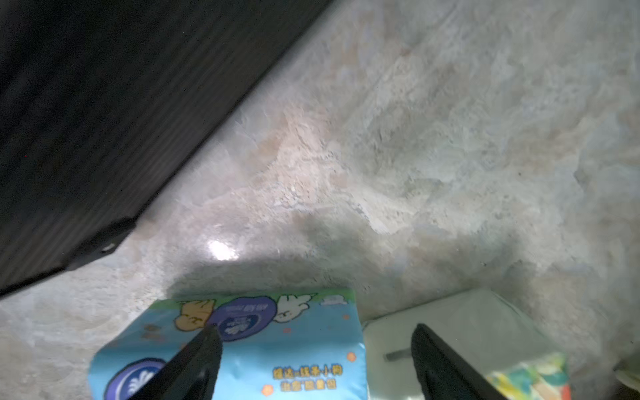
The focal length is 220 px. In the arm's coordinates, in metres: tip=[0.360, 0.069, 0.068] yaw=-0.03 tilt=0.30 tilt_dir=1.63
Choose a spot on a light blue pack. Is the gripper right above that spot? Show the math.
Light blue pack: pixel (290, 335)
Spot straight below the gripper: (318, 265)
Offset right in the image ≈ -0.014 m
Offset up in the image ≈ -0.016 m
Image right, in the arm's axes = (cos(yaw), sin(yaw)) = (cos(-0.03), sin(-0.03)) = (1.000, -0.030)
Image up, in the arm's axes = (-sin(yaw), cos(yaw)) = (0.030, 1.000)
Move = offset right × image right + offset up × image up = -0.014 × (1.000, -0.030) + (-0.016) × (0.030, 1.000) = (-0.014, -0.016) m
Goal = tip + move = (0.360, 0.069) + (-0.014, -0.016) = (0.346, 0.053) m
Length of the move = √((-0.014)² + (-0.016)²) = 0.021 m
Lined up (within 0.02 m)? 0.021 ≥ 0.02, so no
